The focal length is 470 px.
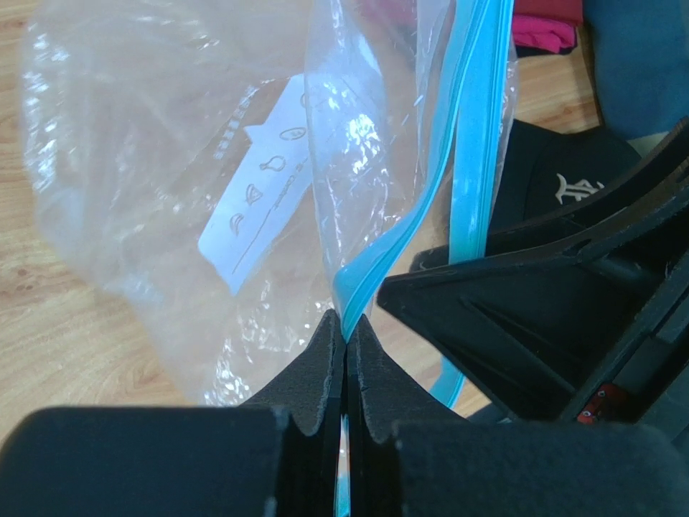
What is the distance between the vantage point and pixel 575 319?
0.470ft

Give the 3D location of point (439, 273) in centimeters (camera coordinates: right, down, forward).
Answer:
(3.3, 0.5, 16.3)

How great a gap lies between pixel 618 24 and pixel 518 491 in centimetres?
56.4

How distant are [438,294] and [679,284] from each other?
0.072 meters

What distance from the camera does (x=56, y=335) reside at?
33.7 cm

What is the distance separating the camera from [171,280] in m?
0.365

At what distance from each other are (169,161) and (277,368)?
0.191 metres

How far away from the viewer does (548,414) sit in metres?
0.154

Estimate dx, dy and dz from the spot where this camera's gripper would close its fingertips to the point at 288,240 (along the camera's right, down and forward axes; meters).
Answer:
(-0.049, -0.036, 0.250)

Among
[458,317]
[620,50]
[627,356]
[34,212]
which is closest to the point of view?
[627,356]

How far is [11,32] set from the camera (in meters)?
0.326

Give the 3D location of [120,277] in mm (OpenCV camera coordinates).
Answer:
(-170, 14, 352)

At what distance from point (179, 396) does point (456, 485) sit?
0.378 meters

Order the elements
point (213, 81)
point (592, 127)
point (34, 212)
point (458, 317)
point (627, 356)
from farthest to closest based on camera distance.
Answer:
point (592, 127) → point (213, 81) → point (34, 212) → point (458, 317) → point (627, 356)

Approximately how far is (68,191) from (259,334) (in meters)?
0.180

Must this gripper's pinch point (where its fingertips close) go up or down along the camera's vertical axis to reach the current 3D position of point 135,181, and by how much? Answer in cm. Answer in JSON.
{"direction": "up", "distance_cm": 7.8}

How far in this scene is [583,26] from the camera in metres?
0.518

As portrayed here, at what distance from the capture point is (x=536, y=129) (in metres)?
0.485

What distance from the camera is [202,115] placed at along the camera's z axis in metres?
0.367

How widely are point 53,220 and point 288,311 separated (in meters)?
0.190

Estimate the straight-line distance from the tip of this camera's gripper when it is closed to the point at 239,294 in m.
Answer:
0.254

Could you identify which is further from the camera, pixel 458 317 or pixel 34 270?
pixel 34 270

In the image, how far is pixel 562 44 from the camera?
1.527 ft

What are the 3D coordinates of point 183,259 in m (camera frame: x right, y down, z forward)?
(-0.127, 0.001, 0.368)

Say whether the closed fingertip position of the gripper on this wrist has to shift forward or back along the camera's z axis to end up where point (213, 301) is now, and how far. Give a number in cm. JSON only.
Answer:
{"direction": "forward", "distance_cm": 23.0}

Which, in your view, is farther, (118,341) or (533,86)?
(533,86)

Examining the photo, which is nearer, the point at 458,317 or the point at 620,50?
the point at 458,317
